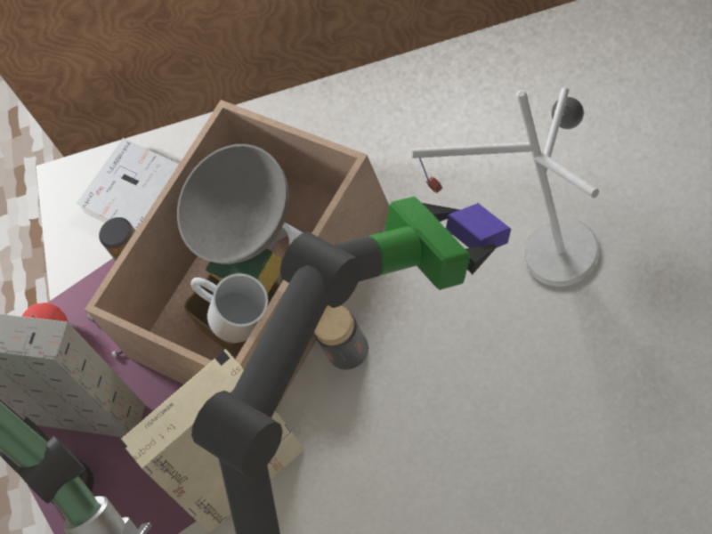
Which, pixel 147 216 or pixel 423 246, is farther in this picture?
pixel 147 216

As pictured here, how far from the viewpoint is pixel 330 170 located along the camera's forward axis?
2268 millimetres

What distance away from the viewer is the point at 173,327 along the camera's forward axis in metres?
2.311

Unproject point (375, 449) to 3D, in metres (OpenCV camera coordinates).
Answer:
(0.027, 0.259, 2.146)

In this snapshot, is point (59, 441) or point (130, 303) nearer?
point (59, 441)

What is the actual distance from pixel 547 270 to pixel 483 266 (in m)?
0.099

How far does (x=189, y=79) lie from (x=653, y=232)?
2.866ft

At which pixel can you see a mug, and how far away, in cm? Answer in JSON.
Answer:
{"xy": [233, 305], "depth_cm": 217.1}

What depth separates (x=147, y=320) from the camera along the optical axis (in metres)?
2.300

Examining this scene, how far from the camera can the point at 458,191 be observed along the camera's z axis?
2308mm

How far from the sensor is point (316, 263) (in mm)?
1763

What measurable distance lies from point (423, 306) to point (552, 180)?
27.6 cm

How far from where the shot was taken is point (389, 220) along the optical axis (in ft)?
6.205

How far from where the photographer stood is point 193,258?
235.2 cm

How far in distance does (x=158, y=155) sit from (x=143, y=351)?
379mm

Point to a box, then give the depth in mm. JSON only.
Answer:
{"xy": [62, 379], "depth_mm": 2058}

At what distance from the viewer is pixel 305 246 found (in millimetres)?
1777

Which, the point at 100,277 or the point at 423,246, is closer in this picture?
the point at 423,246

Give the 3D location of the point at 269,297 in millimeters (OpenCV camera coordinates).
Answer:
(-131, 46, 2291)
